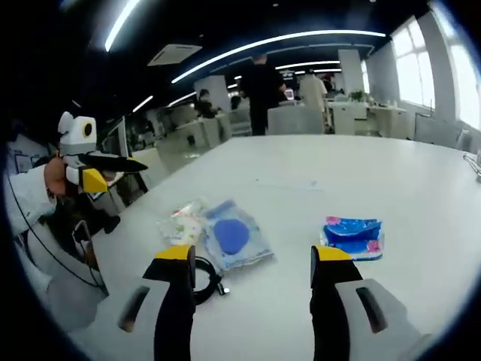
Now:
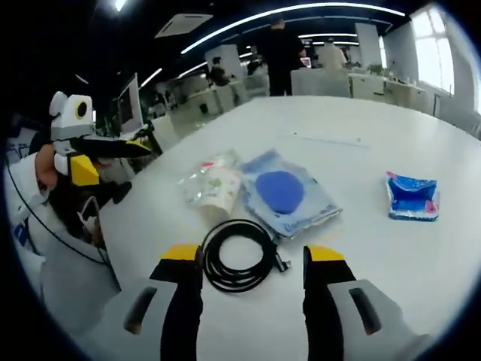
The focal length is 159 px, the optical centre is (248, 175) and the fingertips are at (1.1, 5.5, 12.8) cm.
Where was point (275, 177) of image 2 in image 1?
[229, 223]
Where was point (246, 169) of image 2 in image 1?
[209, 215]
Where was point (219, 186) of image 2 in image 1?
[183, 231]
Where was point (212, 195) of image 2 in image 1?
[177, 238]
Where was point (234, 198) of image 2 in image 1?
[195, 240]
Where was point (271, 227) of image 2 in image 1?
[217, 264]
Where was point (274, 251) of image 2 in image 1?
[218, 281]
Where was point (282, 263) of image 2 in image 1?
[221, 289]
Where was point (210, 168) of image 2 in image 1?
[178, 215]
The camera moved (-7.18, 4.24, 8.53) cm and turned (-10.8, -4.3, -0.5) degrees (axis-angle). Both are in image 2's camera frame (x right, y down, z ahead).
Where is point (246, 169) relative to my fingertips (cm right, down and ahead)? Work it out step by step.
Same point in image 1: (209, 215)
Lens distortion: too large to triangulate
Depth ≈ 34.8 cm
Right of the camera = (x - centre x) * depth / focal length = (246 - 248) * 34.8 / 159 = -0.4 cm
Down from the camera = (y - centre y) * depth / focal length = (169 - 175) * 34.8 / 159 = -1.3 cm
Offset = (right, down, depth) - fingertips = (-0.4, -1.3, 34.8) - (1.1, 5.5, 12.8) = (-1.5, -6.8, 22.0) cm
Between the fingers? no
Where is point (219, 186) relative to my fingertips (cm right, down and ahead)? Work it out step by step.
Same point in image 1: (183, 231)
Lens distortion: too large to triangulate
Depth ≈ 25.6 cm
Right of the camera = (x - centre x) * depth / focal length = (219 - 248) * 25.6 / 159 = -4.7 cm
Down from the camera = (y - centre y) * depth / focal length = (186 - 175) * 25.6 / 159 = 1.8 cm
Offset = (right, down, depth) - fingertips = (-4.7, 1.8, 25.6) - (1.1, 5.5, 12.8) = (-5.8, -3.7, 12.8) cm
Between the fingers? no
